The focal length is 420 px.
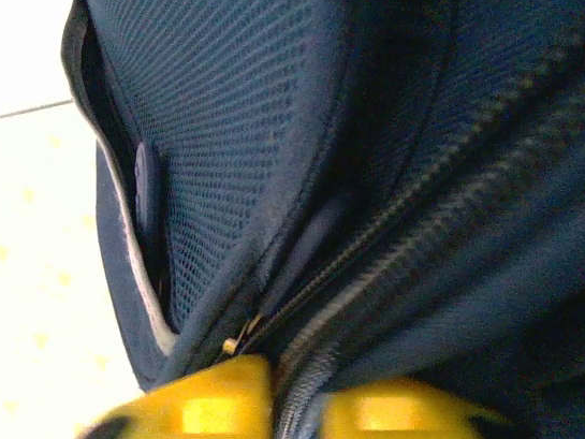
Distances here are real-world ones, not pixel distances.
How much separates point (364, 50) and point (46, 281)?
698 millimetres

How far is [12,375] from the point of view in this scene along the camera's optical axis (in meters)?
0.602

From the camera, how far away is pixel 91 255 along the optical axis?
2.211ft

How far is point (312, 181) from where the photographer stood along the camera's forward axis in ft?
0.260

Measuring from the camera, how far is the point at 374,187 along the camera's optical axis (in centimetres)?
7.8

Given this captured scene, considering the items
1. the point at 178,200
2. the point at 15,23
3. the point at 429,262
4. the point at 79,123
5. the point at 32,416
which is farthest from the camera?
the point at 79,123

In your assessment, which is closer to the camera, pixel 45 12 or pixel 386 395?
pixel 386 395

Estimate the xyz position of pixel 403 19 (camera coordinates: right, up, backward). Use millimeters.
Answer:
(20, 36, -75)

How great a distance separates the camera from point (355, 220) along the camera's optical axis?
3.03 inches

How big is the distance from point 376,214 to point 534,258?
25mm

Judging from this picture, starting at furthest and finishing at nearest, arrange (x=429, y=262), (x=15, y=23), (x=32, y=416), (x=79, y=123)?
(x=79, y=123), (x=32, y=416), (x=15, y=23), (x=429, y=262)

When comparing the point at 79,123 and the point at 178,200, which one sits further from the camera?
the point at 79,123

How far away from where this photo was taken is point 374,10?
0.241ft

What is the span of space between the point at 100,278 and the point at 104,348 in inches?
4.27

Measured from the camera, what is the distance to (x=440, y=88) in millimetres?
73

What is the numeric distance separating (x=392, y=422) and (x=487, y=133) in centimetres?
4.8

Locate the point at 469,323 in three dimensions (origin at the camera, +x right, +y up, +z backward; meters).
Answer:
(0.029, -0.017, -0.068)

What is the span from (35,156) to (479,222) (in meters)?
0.752

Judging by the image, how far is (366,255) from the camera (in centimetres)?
7.2

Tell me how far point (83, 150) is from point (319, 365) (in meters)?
0.729

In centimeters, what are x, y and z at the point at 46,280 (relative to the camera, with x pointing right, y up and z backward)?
(-37.5, -9.3, -64.2)

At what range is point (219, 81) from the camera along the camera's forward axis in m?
0.103

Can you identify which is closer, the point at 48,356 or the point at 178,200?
the point at 178,200
